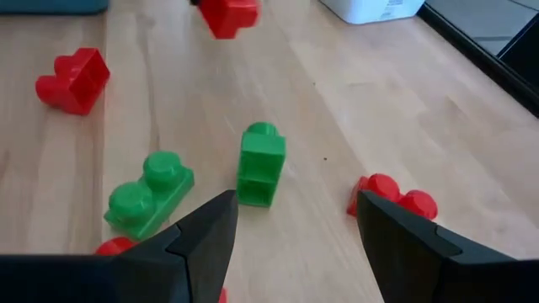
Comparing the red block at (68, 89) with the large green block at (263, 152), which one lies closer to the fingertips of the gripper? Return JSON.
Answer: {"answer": "large green block"}
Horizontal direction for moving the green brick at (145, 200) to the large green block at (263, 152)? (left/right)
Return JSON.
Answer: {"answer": "right"}
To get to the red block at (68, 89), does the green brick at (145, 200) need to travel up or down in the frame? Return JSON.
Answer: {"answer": "up"}
